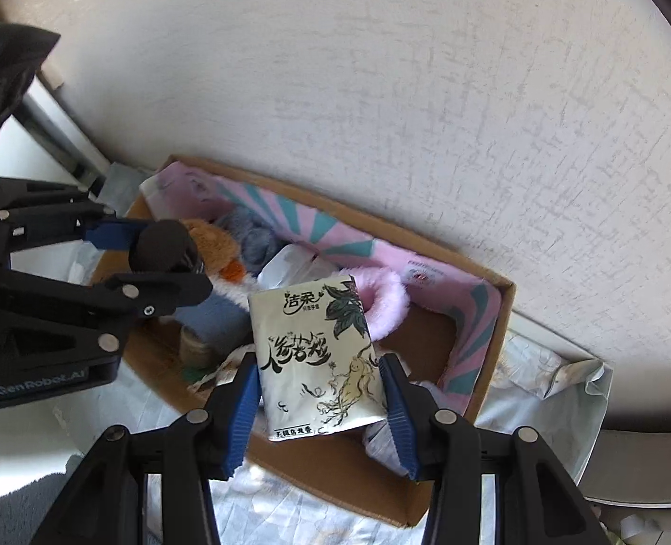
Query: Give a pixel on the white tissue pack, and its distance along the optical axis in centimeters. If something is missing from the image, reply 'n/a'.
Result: (313, 341), 12cm
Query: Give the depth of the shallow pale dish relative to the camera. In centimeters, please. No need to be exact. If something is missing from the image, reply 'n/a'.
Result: n/a
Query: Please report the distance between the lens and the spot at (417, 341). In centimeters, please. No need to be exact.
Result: 24cm
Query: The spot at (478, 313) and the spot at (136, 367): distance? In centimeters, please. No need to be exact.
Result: 26cm
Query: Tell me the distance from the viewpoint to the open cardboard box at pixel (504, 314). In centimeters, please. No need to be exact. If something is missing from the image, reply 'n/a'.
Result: 16cm
